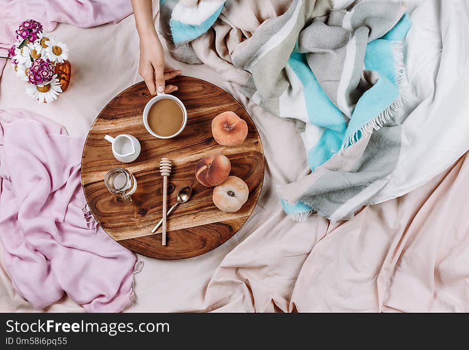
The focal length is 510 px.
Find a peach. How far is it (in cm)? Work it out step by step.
Position in the image: (228, 129)
Edge pixels: (212, 120), (244, 138)
Span in the image = √((244 − 212)² + (138 − 120)²) = 37 px
Real span ≈ 7.8 cm
Depth = focal length × real span ÷ span in the image = 510 × 7.8 ÷ 37 = 107.5 cm
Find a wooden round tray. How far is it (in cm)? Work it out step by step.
Position in the image: (184, 156)
Edge pixels: (124, 245), (220, 89)
Span in the image = √((220 − 124)² + (245 − 89)²) = 183 px
Real span ≈ 39.2 cm
Depth = focal length × real span ÷ span in the image = 510 × 39.2 ÷ 183 = 109.2 cm
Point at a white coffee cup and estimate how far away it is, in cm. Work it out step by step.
Position in the image: (153, 103)
Edge pixels: (143, 108), (186, 120)
Span in the image = √((186 − 143)² + (120 − 108)²) = 45 px
Real span ≈ 9.3 cm
Depth = focal length × real span ÷ span in the image = 510 × 9.3 ÷ 45 = 105.4 cm
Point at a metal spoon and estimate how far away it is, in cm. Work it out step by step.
Position in the image: (180, 200)
Edge pixels: (152, 233), (190, 187)
Span in the image = √((190 − 152)² + (233 − 187)²) = 60 px
Real span ≈ 12.5 cm
Depth = focal length × real span ÷ span in the image = 510 × 12.5 ÷ 60 = 106.2 cm
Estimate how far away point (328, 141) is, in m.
1.14
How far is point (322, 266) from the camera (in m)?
1.12
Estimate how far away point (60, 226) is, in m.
1.19
